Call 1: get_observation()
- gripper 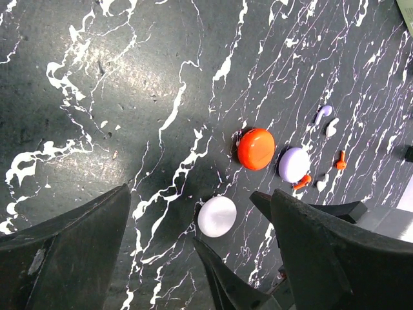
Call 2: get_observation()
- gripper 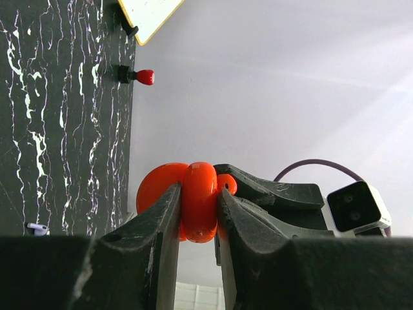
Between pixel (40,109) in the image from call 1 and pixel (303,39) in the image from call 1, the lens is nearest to pixel (40,109) in the image from call 1.
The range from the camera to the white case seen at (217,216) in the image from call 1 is 28.8 cm.
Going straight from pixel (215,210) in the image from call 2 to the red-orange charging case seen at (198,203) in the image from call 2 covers 1.0 cm.
